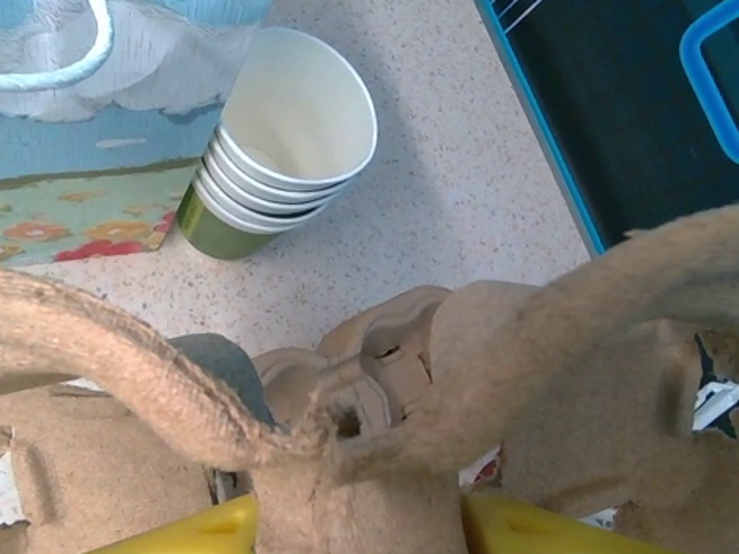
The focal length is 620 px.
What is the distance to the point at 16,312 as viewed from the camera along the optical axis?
61mm

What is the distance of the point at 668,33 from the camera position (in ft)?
1.78

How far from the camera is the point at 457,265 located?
54.9 cm

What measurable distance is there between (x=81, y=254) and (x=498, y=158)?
391mm

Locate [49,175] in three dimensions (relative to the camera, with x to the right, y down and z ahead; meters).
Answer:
(-0.145, -0.046, 0.279)

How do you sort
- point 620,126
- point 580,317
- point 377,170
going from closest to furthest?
point 580,317
point 377,170
point 620,126

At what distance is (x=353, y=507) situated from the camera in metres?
0.06

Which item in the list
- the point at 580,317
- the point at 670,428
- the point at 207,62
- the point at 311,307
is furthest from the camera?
the point at 311,307

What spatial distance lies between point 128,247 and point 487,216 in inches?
12.70

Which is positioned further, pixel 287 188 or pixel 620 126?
pixel 620 126

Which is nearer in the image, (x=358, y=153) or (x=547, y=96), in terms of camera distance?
(x=358, y=153)

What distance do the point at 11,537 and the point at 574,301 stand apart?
11.0cm

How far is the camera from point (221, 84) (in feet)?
0.81

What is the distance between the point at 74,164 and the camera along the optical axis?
0.27 meters

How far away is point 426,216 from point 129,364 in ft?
1.63

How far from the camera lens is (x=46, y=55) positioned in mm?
205

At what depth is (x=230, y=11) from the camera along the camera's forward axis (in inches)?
8.16

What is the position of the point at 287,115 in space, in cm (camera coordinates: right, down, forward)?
(-4.7, -9.2, 35.4)

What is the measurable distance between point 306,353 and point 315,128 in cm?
13.8

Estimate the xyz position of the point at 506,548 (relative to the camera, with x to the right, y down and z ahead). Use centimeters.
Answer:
(1.6, 3.1, 7.0)

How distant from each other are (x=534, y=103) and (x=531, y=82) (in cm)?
2.6

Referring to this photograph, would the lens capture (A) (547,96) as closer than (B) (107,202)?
No

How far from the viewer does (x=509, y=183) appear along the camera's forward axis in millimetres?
606
